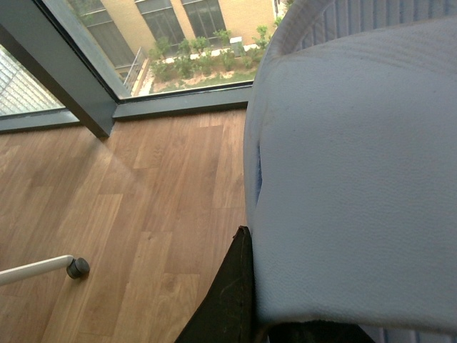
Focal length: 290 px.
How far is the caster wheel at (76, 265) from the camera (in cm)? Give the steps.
Physical size ≈ 5.4 cm
Opposite edges: (73, 259), (81, 276)
Size in pixels = √((81 - 73)² + (276 - 259)²) = 19 px
Distance = focal length × physical size / size in pixels = 290 × 5.4 / 19 = 82.4 cm
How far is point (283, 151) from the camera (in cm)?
7.6
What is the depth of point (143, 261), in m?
0.794
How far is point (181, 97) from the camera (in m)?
1.074
